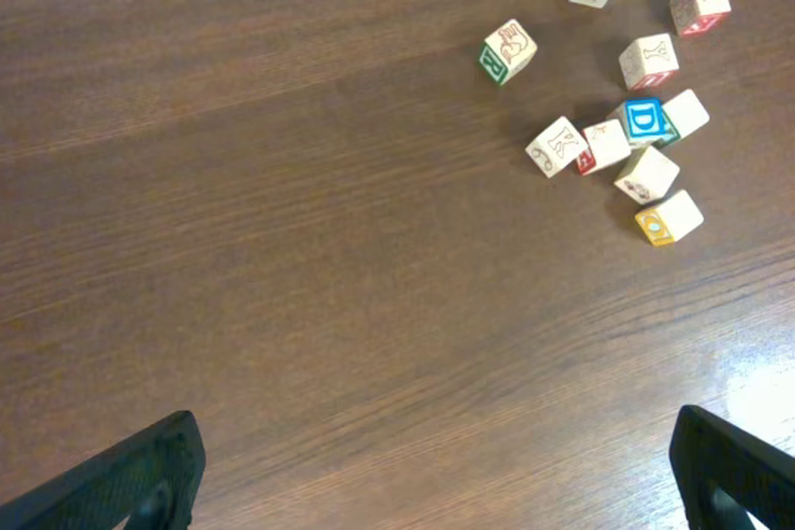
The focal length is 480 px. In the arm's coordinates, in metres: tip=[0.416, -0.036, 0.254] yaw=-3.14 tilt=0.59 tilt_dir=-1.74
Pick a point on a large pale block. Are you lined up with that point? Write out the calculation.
Large pale block: at (558, 146)
Spot straight below the gripper: (396, 356)
Error right in the picture ≈ 0.116 m
Error up in the picture ≈ 0.157 m
Picture right, in the arm's axes = (cos(yaw), sin(yaw)) = (cos(-3.14), sin(-3.14)) = (-1.000, -0.002)
Picture up, in the arm's axes = (-sin(yaw), cos(yaw)) = (0.002, -1.000)
Move = error right × picture right + error up × picture up = 0.116 × (-1.000, -0.002) + 0.157 × (0.002, -1.000) = (-0.116, -0.157) m
Goal = tip + move = (0.416, -0.036) + (-0.116, -0.157) = (0.300, -0.193) m
Length of the move = √((-0.116)² + (-0.157)²) = 0.195 m
Lined up (within 0.02 m)? 0.195 ≥ 0.02, so no
